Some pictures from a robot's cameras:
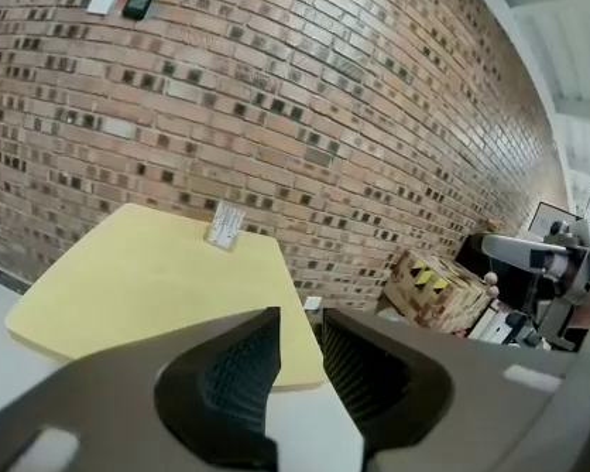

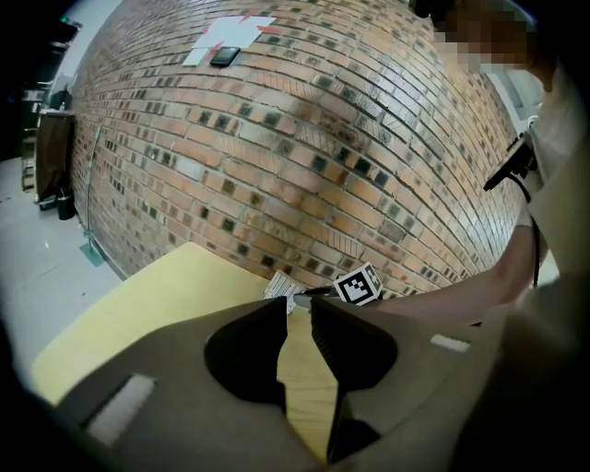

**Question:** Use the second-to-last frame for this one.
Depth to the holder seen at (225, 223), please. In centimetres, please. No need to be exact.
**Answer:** Approximately 67 cm.

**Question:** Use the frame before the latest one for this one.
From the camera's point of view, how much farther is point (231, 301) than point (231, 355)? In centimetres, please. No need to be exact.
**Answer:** Roughly 43 cm farther from the camera.

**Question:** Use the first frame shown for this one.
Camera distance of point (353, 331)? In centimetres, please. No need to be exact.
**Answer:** Looks like 8 cm.

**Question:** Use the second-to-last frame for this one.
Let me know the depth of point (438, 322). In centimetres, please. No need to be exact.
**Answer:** Point (438, 322) sits about 92 cm away.

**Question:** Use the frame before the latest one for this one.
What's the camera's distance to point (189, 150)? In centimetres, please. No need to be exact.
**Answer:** 66 cm, roughly.

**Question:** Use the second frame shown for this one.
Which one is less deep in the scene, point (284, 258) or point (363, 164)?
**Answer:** Point (363, 164) is the nearer one.

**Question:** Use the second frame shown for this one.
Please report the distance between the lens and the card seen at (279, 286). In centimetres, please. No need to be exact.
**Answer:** It's about 36 cm away.

